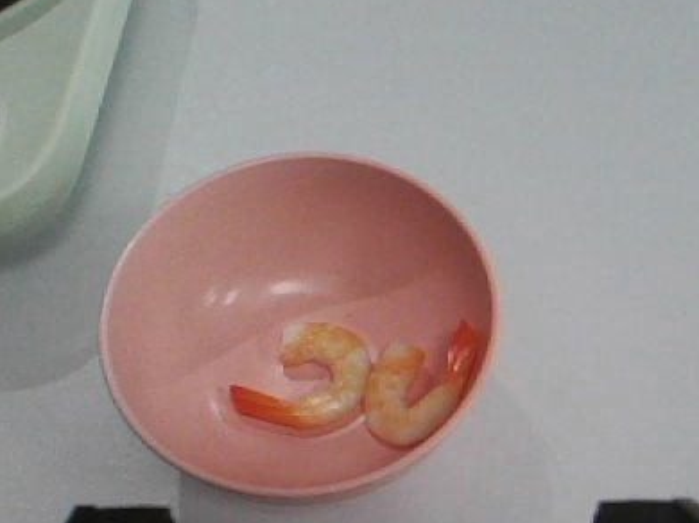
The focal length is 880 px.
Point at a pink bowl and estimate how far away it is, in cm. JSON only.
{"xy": [289, 239], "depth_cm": 34.5}
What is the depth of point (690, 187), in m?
0.391
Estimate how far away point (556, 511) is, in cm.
32.1
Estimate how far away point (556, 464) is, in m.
0.329
